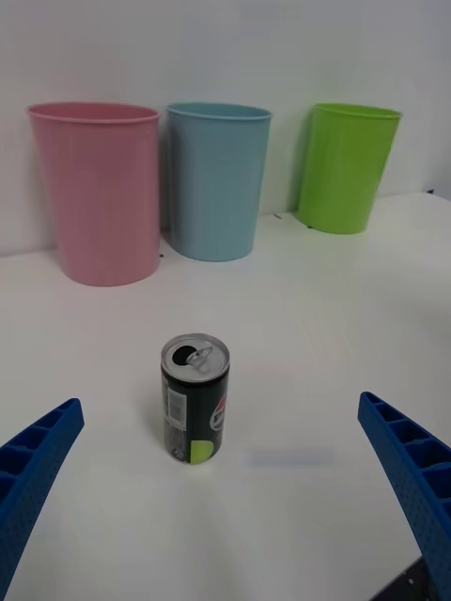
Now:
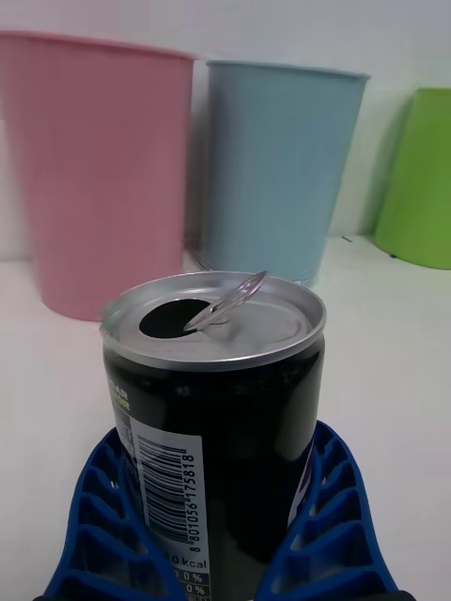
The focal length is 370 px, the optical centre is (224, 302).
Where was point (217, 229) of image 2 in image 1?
[182, 219]
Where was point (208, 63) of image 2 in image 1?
[167, 109]
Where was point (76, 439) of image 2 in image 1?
[120, 346]
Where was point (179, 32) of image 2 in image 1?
[144, 83]
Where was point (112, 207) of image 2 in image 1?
[118, 213]
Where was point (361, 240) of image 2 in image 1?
[288, 216]
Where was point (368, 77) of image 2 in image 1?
[271, 117]
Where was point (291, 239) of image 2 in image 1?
[232, 223]
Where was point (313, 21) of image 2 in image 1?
[236, 66]
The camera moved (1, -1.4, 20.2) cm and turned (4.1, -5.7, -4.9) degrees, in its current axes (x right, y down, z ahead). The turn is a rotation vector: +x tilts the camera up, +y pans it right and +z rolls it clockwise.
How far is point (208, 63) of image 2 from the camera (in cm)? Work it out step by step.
In image 1: (167, 109)
Lens distortion: small
Corrected for the turn = (167, 109) rotated by (-4.1, 5.7, 4.9) degrees = (220, 140)
Parallax in y = 140 - 63 = 77 px
Pixels from centre = 140 - 302 = -162 px
Depth = (focal length * move down - pixels from centre * move ahead) / parallax = (370 * (-1.4) - (-162) * 20.2) / 77 = (-518 - (-3272.4)) / 77 = 2754.4 / 77 = 35.8 cm
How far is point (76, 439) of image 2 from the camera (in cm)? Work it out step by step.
In image 1: (120, 346)
Lens distortion: small
Corrected for the turn = (120, 346) rotated by (-4.1, 5.7, 4.9) degrees = (153, 364)
Parallax in x = 153 - 76 = 77 px
Pixels from centre = 153 - 224 = -71 px
Depth = (focal length * move right - pixels from centre * move ahead) / parallax = (370 * 1 - (-71) * 20.2) / 77 = (370 - (-1434.2)) / 77 = 1804.2 / 77 = 23.4 cm
